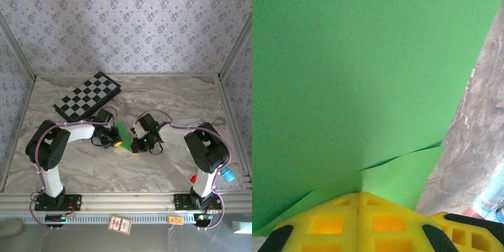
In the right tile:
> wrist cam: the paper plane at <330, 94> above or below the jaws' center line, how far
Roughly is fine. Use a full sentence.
In the end effector frame, the vertical misalignment between the approach axis and the paper plane at <330, 94> is 5 cm up.
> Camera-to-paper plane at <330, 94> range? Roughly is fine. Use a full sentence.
The z-distance from the camera to the paper plane at <330, 94> is 6 cm.
